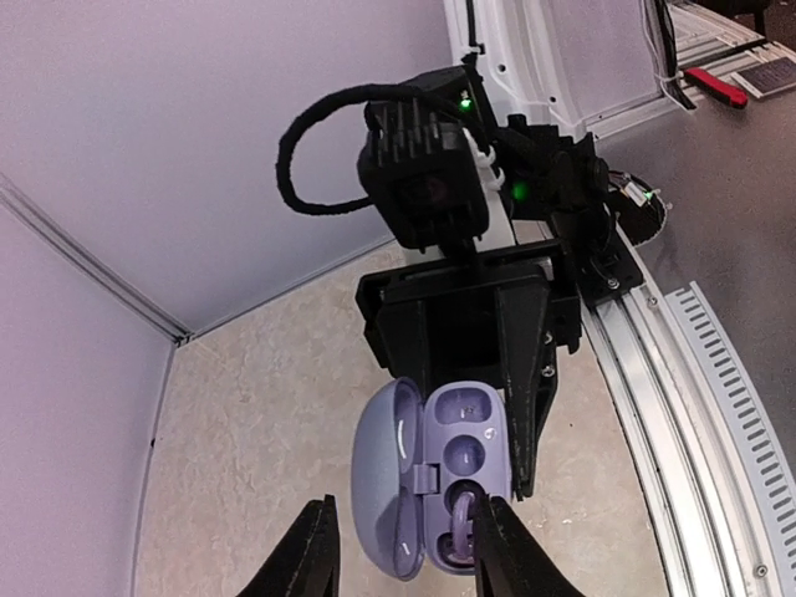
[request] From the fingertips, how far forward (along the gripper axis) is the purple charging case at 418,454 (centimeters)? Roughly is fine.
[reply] 3
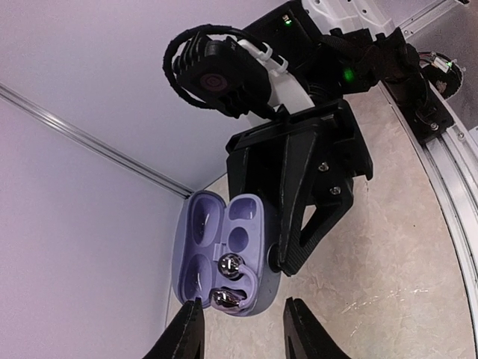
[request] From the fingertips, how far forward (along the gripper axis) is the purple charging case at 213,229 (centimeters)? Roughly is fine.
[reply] 5
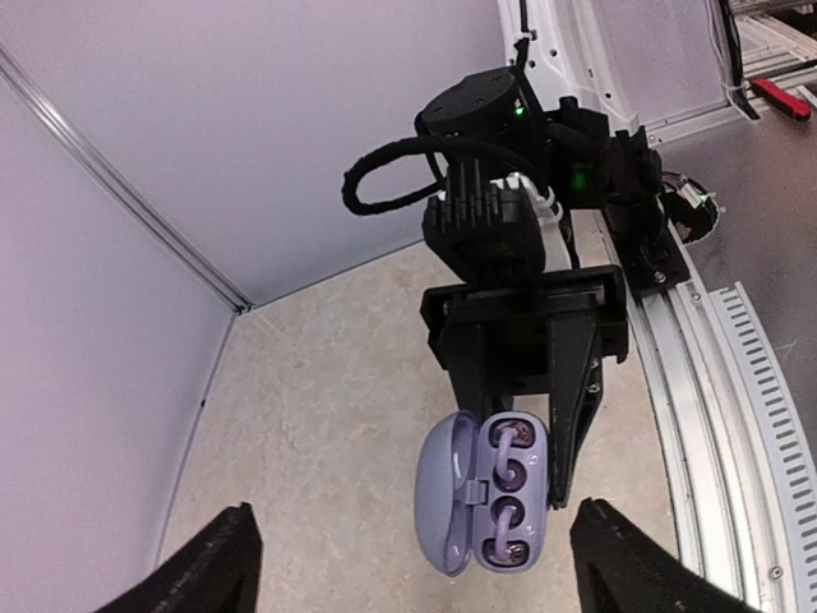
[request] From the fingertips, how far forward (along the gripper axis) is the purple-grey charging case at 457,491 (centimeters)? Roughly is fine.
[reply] 5
